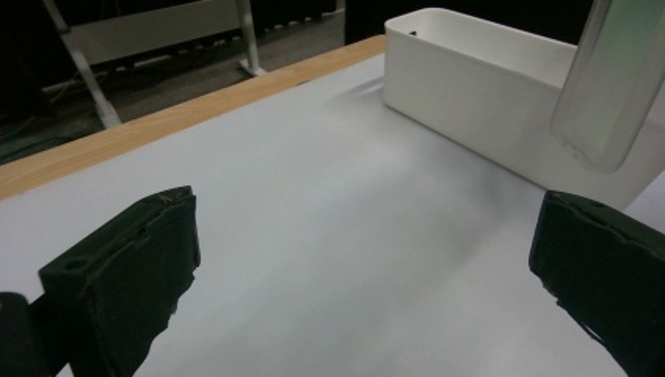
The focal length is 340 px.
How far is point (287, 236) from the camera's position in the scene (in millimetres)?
276

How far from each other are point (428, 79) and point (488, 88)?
6.4 cm

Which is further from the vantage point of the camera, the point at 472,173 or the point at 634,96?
the point at 472,173

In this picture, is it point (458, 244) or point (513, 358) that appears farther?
point (458, 244)

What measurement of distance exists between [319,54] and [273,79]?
1.675 meters

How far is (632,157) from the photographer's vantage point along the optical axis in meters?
0.247

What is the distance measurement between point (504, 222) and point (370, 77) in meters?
0.279

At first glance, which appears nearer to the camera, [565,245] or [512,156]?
[565,245]

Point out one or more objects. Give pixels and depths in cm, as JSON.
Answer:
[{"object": "phone case", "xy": [609, 84], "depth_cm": 16.9}, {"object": "white bin", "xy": [471, 87], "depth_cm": 31.6}]

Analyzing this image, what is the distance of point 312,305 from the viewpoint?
233 millimetres

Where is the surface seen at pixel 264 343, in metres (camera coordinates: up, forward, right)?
(-0.097, 0.214, -0.043)

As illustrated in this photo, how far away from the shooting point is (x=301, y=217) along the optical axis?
0.290m

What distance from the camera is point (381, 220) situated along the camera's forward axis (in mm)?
288

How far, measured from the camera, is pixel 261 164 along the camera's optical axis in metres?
0.340

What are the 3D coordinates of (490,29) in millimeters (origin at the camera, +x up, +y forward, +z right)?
(173, 366, 170)

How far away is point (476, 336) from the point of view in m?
0.217

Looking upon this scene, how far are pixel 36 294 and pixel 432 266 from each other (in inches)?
11.18

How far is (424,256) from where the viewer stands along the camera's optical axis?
0.262 meters
